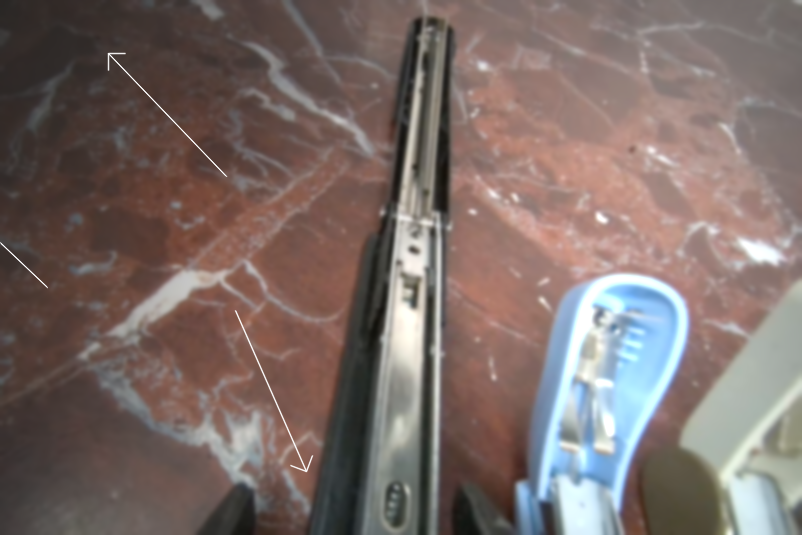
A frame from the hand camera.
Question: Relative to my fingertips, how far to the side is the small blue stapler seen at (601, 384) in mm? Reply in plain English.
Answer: The side-to-side move that centers the gripper on the small blue stapler seen at (601, 384) is 72 mm to the right.

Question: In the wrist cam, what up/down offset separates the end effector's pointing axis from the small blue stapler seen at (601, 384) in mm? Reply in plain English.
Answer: Looking through the wrist camera, the vertical separation between the gripper's forward line and the small blue stapler seen at (601, 384) is 18 mm up.

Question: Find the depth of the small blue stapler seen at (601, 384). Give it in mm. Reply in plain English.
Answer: The distance between the lens and the small blue stapler seen at (601, 384) is 104 mm.

